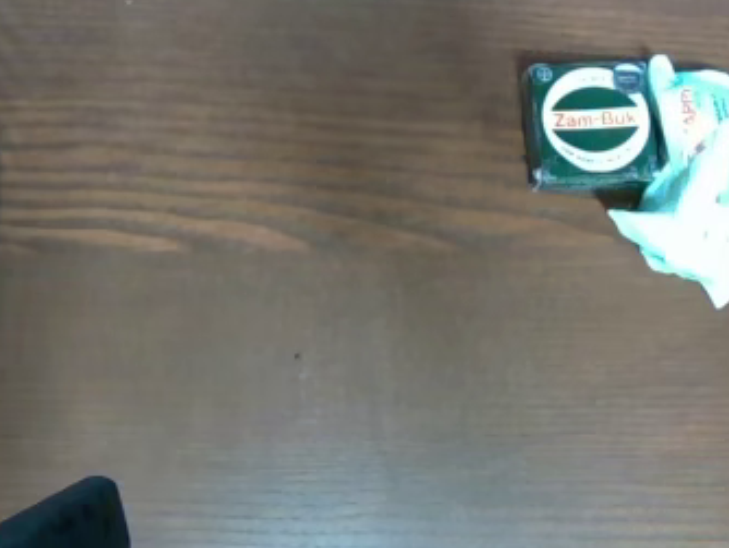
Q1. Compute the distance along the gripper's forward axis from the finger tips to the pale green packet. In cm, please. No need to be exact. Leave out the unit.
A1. 25

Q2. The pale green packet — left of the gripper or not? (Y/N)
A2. N.

